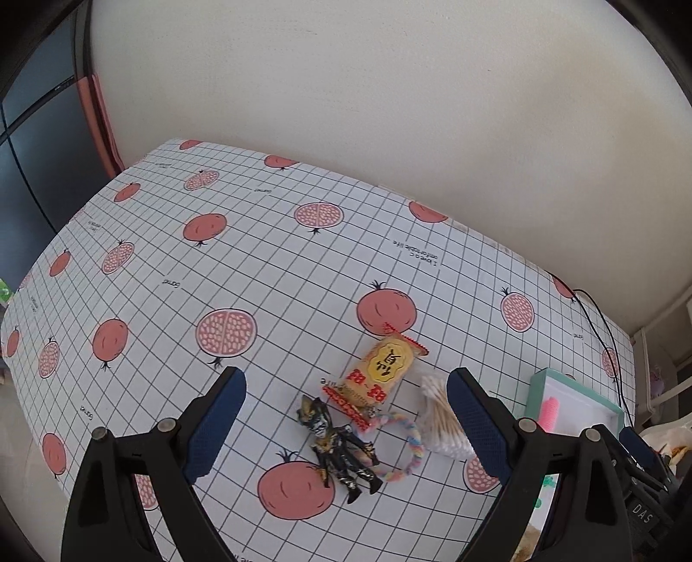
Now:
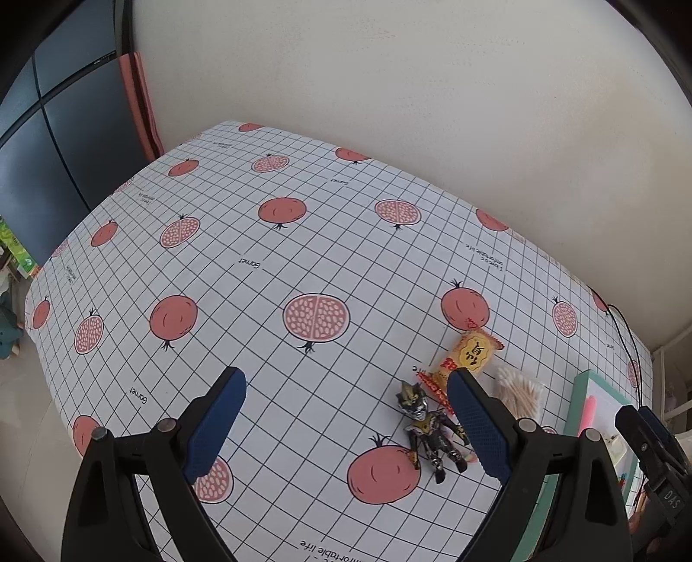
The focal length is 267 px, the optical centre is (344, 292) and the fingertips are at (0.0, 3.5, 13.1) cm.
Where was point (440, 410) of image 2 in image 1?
[344, 426]
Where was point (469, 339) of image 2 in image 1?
[381, 347]
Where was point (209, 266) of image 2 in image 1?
[139, 289]
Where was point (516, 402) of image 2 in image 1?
[445, 414]
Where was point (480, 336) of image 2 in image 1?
[396, 343]
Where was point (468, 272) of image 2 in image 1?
[392, 271]
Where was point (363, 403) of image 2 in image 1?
[268, 418]
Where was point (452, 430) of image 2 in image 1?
[359, 448]
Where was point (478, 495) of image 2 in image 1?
[408, 514]
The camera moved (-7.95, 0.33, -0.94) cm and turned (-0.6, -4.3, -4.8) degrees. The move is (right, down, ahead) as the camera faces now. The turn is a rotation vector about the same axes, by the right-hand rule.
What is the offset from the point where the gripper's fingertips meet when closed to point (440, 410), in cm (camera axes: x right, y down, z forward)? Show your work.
Match in image 1: (344, 426)
Lens distortion: too large to triangulate
Depth by eye ≈ 22.3 cm
Right of the camera ≈ 9.0 cm
Down from the camera ≈ 11.2 cm
Offset = (right, down, depth) - fingertips = (9.0, 11.2, 22.3) - (0.0, 3.5, 13.1) = (9.0, 7.7, 9.2) cm
Between the fingers? no
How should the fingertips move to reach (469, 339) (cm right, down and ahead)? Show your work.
Match in image 1: (381, 347)
Lens distortion: too large to triangulate
Depth by eye ≈ 25.2 cm
Right of the camera ≈ 12.9 cm
Down from the camera ≈ 4.9 cm
Offset = (right, down, depth) - fingertips = (12.9, 4.9, 25.2) - (0.0, 3.5, 13.1) = (12.9, 1.4, 12.1) cm
Between the fingers? no
